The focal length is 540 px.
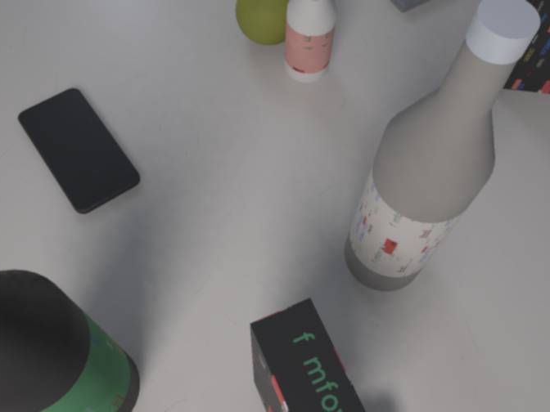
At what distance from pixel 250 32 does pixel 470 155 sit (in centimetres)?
36.2

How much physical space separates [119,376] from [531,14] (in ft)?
1.150

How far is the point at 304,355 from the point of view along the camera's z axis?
286 millimetres

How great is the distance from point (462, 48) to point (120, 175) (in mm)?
374

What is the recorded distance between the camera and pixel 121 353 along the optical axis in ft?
1.359

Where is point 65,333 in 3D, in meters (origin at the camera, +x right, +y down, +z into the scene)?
(-0.112, 0.069, 0.290)

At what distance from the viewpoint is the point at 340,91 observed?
613 mm

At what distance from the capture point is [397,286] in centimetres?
49.3

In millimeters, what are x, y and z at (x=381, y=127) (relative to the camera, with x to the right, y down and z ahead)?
(118, -87, 591)

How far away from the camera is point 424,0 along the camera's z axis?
2.212 ft

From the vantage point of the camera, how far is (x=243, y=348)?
476 mm

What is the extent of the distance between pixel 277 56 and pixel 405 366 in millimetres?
376

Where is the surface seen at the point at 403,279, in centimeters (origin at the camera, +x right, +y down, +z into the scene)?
(11.4, 6.5, 47.6)

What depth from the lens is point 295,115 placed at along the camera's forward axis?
1.954 feet

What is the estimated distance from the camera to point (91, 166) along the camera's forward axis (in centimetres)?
55.0

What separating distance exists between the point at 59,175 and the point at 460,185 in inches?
15.54

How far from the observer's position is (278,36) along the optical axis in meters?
0.606
